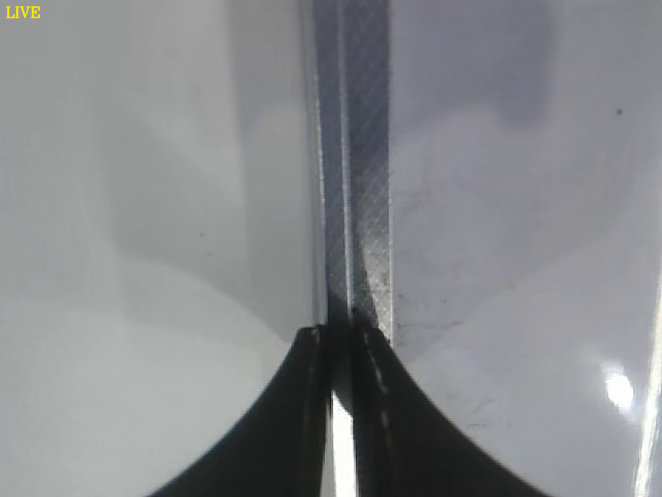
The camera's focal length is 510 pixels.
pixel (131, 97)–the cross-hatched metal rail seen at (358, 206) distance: 2.1 inches.
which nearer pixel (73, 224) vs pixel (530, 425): Pixel (73, 224).
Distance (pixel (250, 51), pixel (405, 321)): 2.8 inches.
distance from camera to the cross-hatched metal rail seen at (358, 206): 4.6 inches.
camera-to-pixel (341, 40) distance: 4.2 inches.
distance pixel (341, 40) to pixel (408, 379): 2.7 inches.
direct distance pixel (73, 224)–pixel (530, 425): 4.9 inches.
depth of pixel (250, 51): 4.1 inches.
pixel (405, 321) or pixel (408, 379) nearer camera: Pixel (408, 379).
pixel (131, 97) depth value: 4.1 inches.
